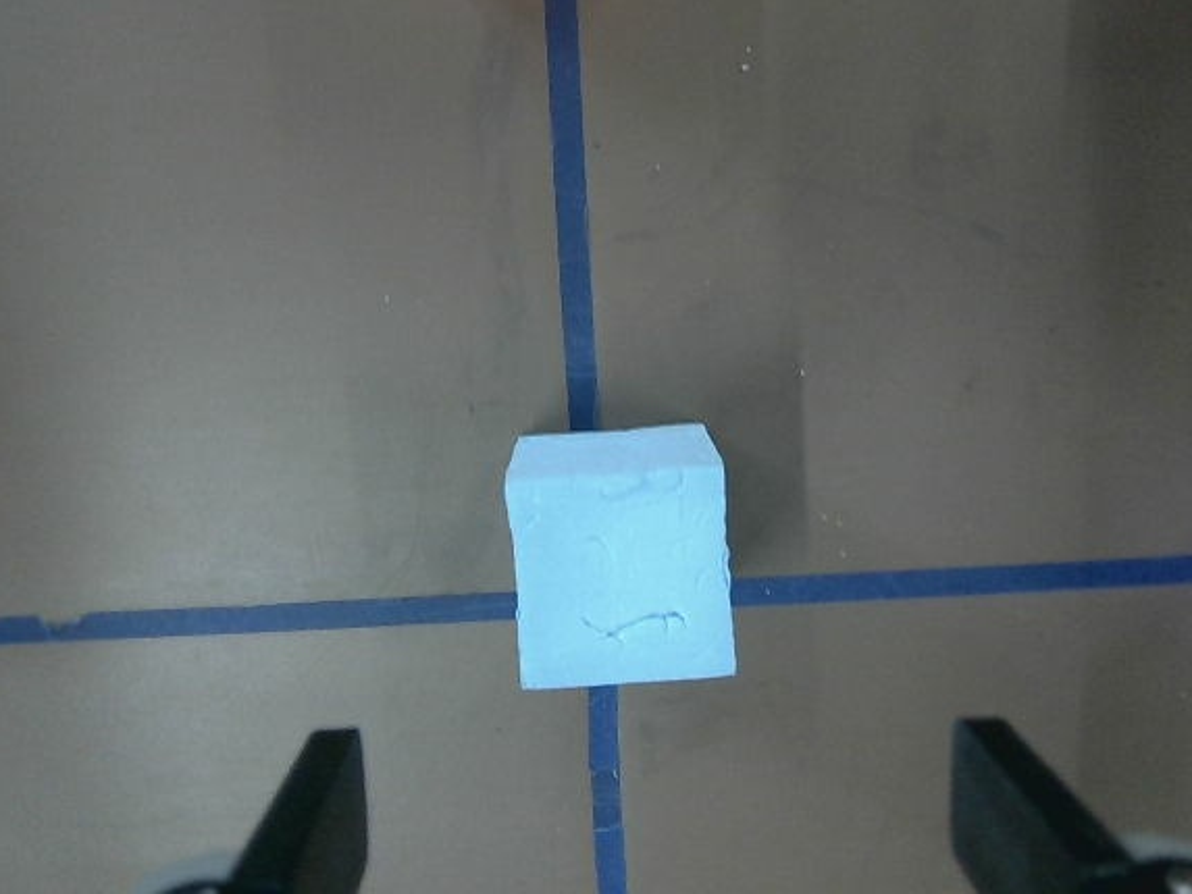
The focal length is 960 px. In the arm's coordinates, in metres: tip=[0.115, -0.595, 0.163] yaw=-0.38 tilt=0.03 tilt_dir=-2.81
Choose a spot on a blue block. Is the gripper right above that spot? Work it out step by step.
Blue block: pixel (618, 554)
Going straight down, the gripper lands at: (635, 570)
Offset right in the image ≈ -0.005 m
Offset up in the image ≈ 0.004 m
Image right, in the arm's axes = (cos(yaw), sin(yaw)) = (cos(-0.38), sin(-0.38)) = (0.929, -0.371)
Image up, in the arm's axes = (-sin(yaw), cos(yaw)) = (0.371, 0.929)
Move = offset right × image right + offset up × image up = -0.005 × (0.929, -0.371) + 0.004 × (0.371, 0.929) = (-0.003, 0.006) m
Target = tip + move = (0.115, -0.595) + (-0.003, 0.006) = (0.112, -0.589) m
Length of the move = √((-0.003)² + 0.006²) = 0.007 m
Lined up (within 0.02 m)? 0.007 < 0.02, so yes
